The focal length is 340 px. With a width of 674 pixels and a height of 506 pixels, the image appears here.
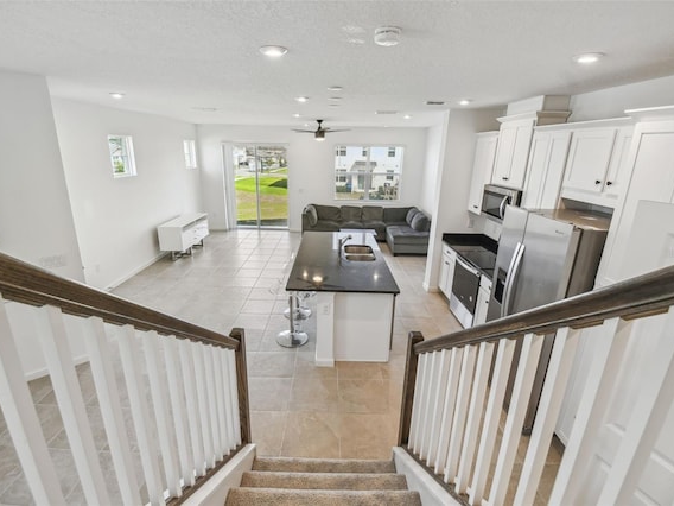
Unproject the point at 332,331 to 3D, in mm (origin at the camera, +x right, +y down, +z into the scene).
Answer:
(-50, 851, 3645)

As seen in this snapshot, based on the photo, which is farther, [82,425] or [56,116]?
[56,116]

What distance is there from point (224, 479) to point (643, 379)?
68.3 inches

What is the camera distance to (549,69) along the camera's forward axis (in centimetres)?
246

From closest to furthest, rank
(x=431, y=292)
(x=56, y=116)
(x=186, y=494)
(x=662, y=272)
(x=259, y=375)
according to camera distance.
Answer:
(x=662, y=272) → (x=186, y=494) → (x=259, y=375) → (x=56, y=116) → (x=431, y=292)

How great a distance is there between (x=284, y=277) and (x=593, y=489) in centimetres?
486

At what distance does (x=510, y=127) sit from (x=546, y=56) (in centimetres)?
203

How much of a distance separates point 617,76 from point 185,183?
7.97 m

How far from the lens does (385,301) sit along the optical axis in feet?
11.7

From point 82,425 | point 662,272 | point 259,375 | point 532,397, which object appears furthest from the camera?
point 259,375

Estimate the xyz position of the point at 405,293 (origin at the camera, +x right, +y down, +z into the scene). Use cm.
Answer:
(111, 67, 557)

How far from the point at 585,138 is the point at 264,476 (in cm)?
353

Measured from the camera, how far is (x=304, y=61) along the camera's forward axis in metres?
2.34

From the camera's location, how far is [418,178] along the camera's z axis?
363 inches

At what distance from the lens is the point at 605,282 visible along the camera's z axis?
227cm

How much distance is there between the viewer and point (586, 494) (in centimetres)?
163

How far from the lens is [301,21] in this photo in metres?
1.64

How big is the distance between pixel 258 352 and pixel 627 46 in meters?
3.91

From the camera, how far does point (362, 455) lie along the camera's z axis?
2.64 meters

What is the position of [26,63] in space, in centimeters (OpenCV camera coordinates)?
(-229, -140, 243)

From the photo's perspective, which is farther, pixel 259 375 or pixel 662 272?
pixel 259 375

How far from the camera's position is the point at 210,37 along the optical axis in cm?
187

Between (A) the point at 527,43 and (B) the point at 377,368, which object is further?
(B) the point at 377,368
